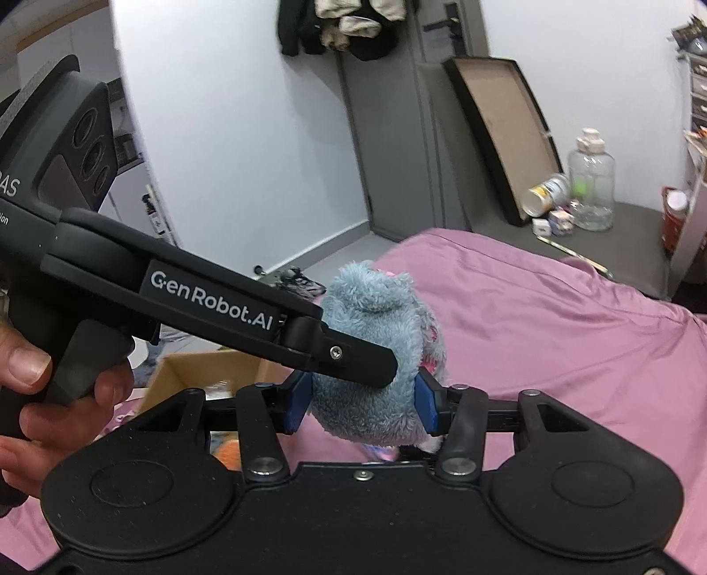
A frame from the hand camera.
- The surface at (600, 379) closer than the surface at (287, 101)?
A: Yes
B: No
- A: Yes
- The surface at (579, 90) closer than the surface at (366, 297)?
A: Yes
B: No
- B: No
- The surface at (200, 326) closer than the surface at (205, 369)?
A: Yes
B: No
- A: Yes
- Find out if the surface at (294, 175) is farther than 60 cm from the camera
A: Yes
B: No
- A: Yes
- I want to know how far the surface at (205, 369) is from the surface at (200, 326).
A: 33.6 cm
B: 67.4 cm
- A: 33.6 cm
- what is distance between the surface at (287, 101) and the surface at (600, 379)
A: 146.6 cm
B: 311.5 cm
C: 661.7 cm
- A: 146.6 cm
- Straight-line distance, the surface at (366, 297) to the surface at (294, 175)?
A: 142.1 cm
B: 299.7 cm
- A: 142.1 cm
